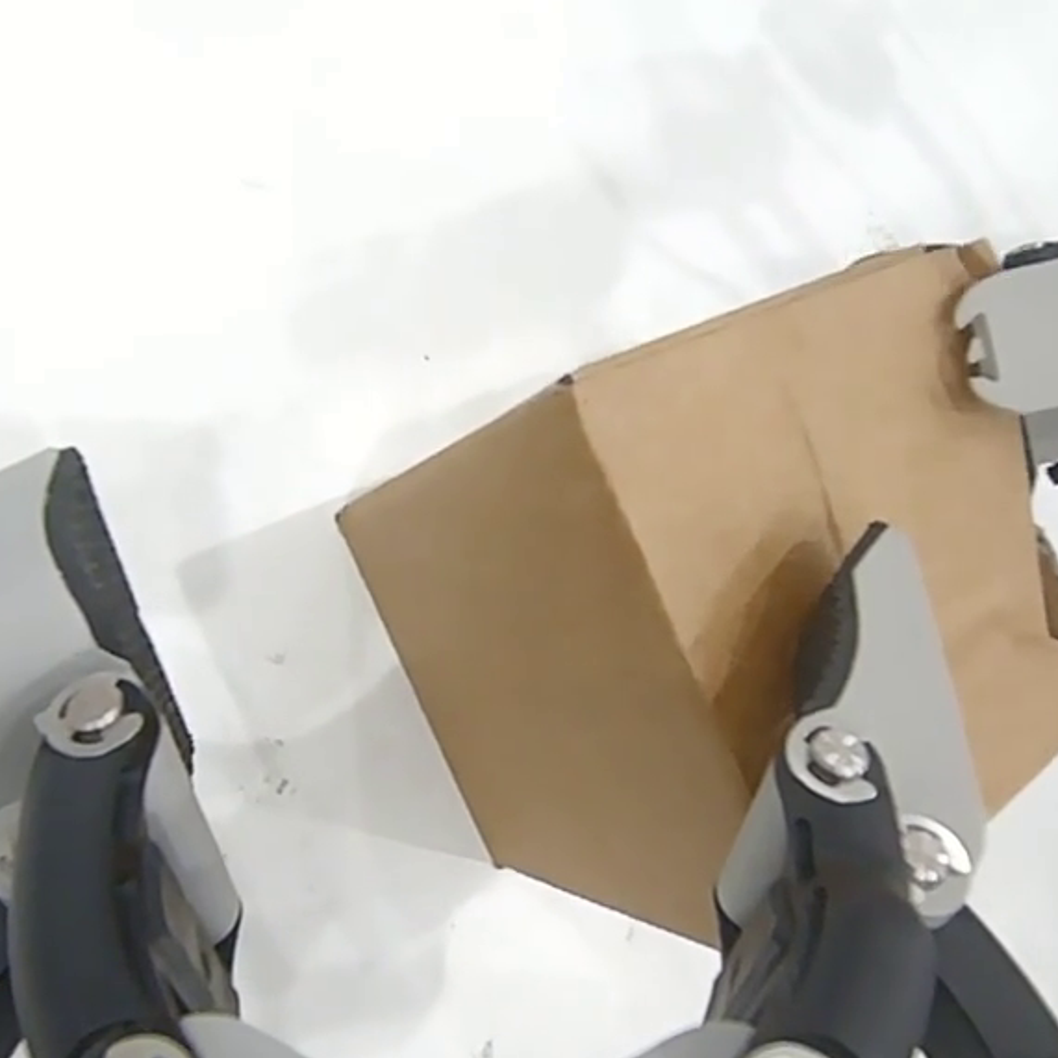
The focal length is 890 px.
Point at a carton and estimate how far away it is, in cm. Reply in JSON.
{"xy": [584, 614], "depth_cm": 11.8}
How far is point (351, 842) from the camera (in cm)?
16.5
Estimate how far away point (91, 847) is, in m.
0.08
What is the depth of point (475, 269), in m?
0.20
